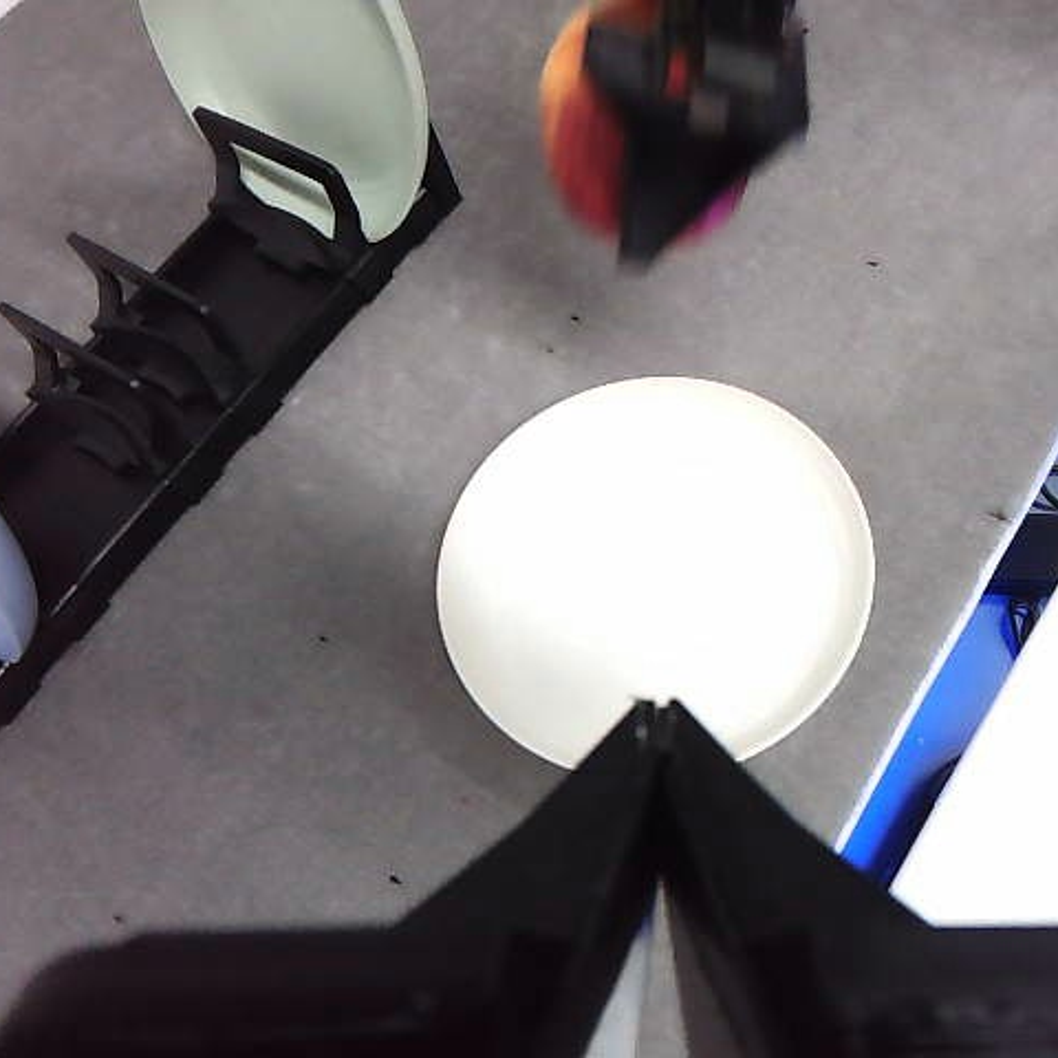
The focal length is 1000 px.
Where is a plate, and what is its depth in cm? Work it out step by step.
Position in the image: (657, 541)
Edge pixels: (436, 580), (874, 558)
Size in the image = sqrt((874 - 436)^2 + (580 - 558)^2) = 439 px
Physical size: about 20.4 cm
Depth = focal length * physical size / size in the image = 1000 * 20.4 / 439 = 46.5 cm
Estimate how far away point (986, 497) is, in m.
0.478
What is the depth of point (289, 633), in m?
0.492
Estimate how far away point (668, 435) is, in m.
0.499
